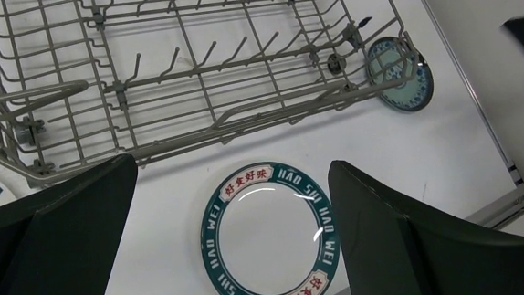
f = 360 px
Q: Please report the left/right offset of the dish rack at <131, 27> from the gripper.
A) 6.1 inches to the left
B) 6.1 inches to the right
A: A
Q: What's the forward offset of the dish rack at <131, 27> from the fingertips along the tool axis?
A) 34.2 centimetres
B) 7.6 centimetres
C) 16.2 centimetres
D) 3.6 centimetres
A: A
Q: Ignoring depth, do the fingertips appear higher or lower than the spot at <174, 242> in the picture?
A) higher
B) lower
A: A
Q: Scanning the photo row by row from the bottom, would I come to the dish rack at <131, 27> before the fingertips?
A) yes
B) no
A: B
